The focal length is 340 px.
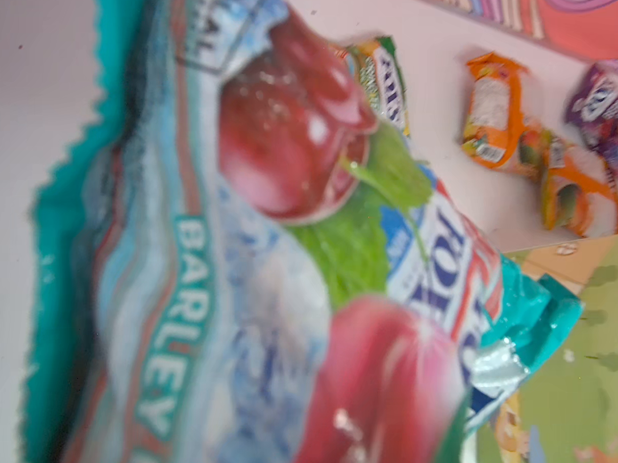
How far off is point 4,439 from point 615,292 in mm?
475

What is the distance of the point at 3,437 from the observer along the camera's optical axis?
0.320 m

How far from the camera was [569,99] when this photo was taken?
470 mm

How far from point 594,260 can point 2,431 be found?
481mm

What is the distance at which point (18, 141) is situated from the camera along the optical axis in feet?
1.165

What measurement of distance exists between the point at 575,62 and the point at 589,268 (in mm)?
436

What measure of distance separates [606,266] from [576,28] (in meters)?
0.467

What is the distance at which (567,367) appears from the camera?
251mm

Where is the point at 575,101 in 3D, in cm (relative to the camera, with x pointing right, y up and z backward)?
(40.5, 18.5, -45.4)

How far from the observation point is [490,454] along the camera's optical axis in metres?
0.341

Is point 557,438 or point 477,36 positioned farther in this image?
point 477,36

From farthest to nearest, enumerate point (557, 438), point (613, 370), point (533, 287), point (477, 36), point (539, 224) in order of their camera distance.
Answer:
point (477, 36)
point (539, 224)
point (557, 438)
point (613, 370)
point (533, 287)

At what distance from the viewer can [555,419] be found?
26.1cm

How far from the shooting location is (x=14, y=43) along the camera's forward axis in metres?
0.369

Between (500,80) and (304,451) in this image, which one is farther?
(500,80)

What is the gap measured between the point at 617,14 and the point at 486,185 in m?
0.348

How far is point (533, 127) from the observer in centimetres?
40.6

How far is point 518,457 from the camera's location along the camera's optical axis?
0.994 feet

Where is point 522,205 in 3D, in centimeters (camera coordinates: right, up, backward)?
(29.1, 3.3, -42.6)

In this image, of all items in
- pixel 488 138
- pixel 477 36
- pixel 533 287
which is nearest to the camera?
pixel 533 287

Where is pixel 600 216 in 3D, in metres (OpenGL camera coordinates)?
(0.388, 0.018, -0.404)
